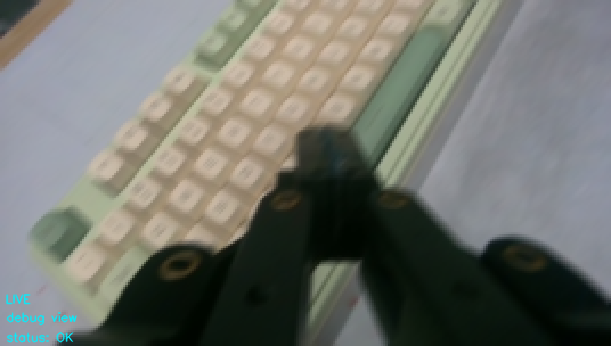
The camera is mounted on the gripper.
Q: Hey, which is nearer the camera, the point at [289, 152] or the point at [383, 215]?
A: The point at [383, 215]
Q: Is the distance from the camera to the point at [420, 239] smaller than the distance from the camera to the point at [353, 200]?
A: Yep
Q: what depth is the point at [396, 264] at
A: 2.5 in
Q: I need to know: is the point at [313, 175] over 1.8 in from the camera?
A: Yep
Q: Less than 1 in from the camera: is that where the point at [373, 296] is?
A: Nope
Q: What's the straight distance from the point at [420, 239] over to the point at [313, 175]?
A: 1.4 in
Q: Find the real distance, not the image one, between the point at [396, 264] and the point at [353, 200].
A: 1.1 in
